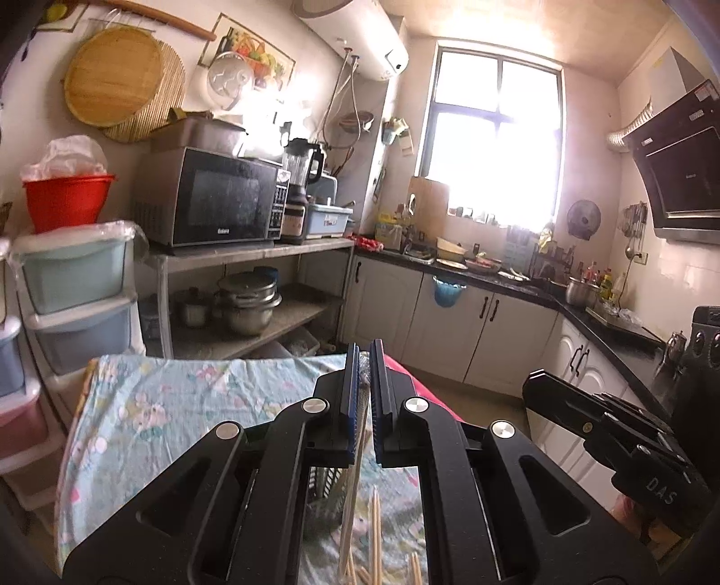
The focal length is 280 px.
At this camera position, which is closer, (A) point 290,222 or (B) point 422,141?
(A) point 290,222

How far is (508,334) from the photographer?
4.547 ft

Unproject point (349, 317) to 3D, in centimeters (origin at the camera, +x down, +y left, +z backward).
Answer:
(19.3, 5.8, -173.2)

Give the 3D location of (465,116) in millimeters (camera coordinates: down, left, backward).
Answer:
(-1386, -860, -1827)

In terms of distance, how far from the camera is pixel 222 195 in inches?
27.68

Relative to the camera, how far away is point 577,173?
4.789 ft

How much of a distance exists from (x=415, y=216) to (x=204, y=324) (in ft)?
5.12

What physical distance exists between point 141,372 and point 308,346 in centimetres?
92.5

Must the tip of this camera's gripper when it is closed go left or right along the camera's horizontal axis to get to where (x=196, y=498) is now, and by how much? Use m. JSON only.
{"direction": "left", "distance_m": 0.036}

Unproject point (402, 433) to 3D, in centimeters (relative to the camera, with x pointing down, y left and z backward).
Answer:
(4.1, -1.2, -7.0)

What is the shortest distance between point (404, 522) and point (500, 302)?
51.88 inches

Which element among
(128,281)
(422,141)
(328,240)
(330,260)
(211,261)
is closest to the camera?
(128,281)

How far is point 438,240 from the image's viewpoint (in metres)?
1.80

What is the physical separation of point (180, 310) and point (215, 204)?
1.588ft

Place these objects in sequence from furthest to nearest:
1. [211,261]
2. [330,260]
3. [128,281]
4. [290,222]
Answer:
[330,260] → [290,222] → [211,261] → [128,281]

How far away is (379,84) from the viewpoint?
1.61 meters

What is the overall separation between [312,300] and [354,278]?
29.1 centimetres

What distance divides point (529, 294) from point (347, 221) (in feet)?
3.76

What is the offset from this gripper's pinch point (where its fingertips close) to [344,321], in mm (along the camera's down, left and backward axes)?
(183, 90, -1620)

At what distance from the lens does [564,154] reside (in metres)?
1.49

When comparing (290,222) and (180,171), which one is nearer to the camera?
(180,171)

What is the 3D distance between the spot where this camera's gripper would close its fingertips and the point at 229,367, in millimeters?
561

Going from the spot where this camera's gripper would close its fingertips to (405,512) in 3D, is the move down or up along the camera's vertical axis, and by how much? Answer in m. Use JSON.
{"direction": "down", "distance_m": 0.300}

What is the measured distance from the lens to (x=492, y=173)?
5.965 feet

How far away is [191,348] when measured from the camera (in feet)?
2.69

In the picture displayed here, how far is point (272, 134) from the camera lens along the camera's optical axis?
122.6cm

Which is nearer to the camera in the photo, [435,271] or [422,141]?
[435,271]
